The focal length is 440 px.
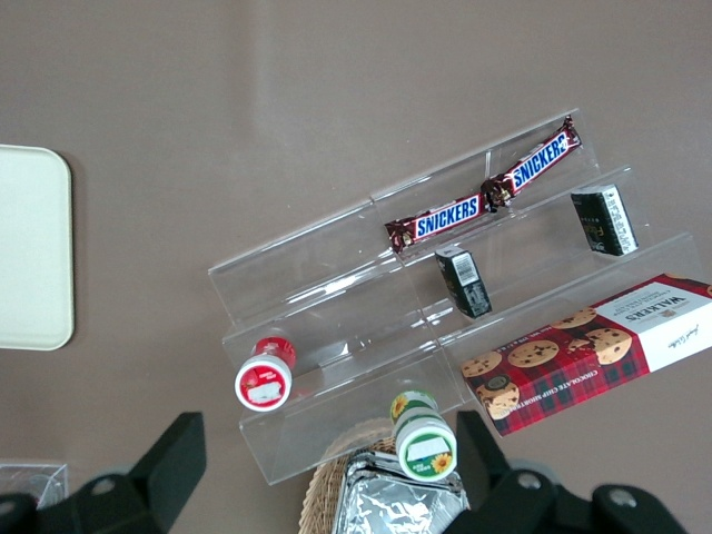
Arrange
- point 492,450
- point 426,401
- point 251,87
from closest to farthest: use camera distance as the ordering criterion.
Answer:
point 492,450 < point 426,401 < point 251,87

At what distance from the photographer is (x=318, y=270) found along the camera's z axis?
1.920 ft

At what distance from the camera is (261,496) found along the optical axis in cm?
62.1

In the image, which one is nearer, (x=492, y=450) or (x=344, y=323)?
(x=492, y=450)

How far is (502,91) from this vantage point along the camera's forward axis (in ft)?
1.881

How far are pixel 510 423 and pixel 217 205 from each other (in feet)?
1.388

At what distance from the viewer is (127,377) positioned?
591 mm

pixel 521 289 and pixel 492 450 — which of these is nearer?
pixel 492 450

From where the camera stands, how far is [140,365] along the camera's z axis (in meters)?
0.590

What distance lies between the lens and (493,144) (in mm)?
580

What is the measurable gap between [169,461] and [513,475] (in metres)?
0.087

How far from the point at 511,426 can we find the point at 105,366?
511 mm

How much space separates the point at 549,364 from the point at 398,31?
0.431m

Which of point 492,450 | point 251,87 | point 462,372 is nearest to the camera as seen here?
point 492,450

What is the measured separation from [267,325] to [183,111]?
0.289 metres

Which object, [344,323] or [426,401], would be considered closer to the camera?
[426,401]

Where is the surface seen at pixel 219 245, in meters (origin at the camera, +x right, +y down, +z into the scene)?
(-0.186, -0.024, 0.574)

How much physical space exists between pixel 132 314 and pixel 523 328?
0.485 m

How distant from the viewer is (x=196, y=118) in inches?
21.91

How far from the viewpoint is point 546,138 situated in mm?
567

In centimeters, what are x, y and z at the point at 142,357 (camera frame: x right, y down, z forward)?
(-29.2, 12.5, 58.9)

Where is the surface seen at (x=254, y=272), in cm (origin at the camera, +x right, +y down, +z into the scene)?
(-14.2, 1.1, 57.8)

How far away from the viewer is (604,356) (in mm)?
378
